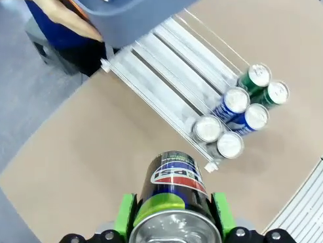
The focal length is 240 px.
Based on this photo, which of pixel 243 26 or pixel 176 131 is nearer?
pixel 176 131

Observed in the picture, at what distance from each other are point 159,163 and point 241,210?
0.45 m

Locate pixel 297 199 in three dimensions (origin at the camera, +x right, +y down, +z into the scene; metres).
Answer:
(0.452, 0.257, 0.664)

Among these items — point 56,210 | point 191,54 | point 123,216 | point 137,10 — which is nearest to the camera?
point 123,216

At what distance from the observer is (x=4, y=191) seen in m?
0.53

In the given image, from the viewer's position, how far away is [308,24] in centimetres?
63.5

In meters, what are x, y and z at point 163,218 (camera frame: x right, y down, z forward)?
(0.001, 0.046, 0.106)

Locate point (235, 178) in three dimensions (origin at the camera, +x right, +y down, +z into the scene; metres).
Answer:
(0.181, 0.140, 0.546)

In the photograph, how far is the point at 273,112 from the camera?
1.894 ft

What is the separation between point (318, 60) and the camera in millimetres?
611

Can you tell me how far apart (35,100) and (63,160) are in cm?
115.3

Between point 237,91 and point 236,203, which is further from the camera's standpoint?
point 236,203

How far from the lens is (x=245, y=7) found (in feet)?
2.08

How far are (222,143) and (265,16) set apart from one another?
0.46 meters

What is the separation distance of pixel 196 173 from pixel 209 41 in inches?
20.67

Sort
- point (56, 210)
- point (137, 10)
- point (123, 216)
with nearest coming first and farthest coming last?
point (123, 216)
point (137, 10)
point (56, 210)

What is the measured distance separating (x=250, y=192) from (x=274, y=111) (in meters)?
0.22

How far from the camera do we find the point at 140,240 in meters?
0.11

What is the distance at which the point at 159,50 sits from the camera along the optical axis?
1.958 feet

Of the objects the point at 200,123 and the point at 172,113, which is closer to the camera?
the point at 200,123

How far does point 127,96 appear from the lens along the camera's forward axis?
1.894ft

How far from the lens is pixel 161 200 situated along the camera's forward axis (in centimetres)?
11.5

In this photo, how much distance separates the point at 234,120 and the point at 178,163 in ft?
1.19
